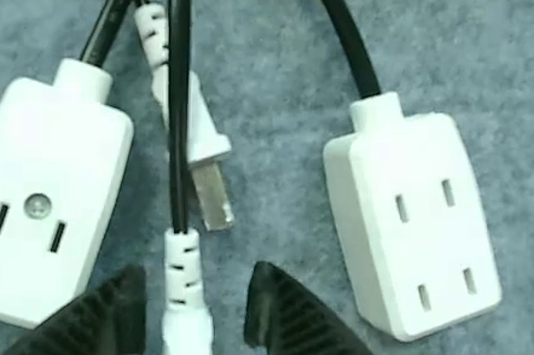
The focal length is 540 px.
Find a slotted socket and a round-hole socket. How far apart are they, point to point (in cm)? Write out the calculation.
Slotted socket: at (412, 219), depth ~ 13.0 cm
Round-hole socket: at (33, 205), depth ~ 11.8 cm
Difference across the image ~ 8.7 cm
Depth difference = 13.0 - 11.8 = 1.2 cm
Total distance = sqrt(difference across the image**2 + depth difference**2) = sqrt(8.7**2 + 1.2**2) = 8.8 cm
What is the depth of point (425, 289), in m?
0.130
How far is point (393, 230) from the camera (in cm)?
12.9
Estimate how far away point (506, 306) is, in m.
0.156
